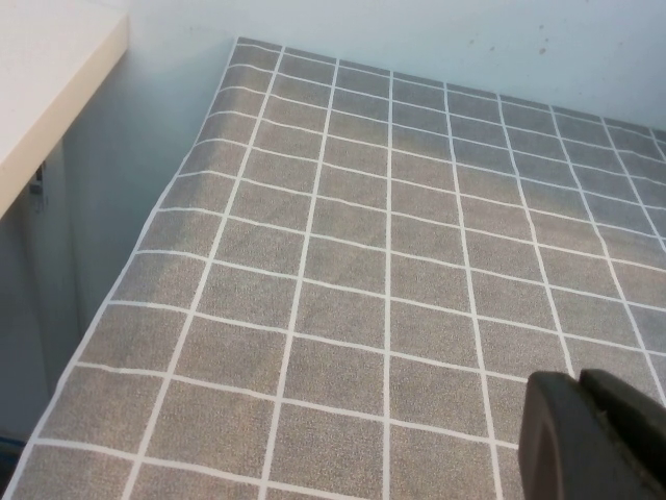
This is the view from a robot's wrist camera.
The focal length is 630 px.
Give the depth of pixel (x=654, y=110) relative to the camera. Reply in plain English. Around 598mm.
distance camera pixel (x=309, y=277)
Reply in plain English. The depth is 345mm.
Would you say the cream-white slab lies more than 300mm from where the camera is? Yes
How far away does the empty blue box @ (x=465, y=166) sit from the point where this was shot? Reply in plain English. The camera can't see the empty blue box from here.
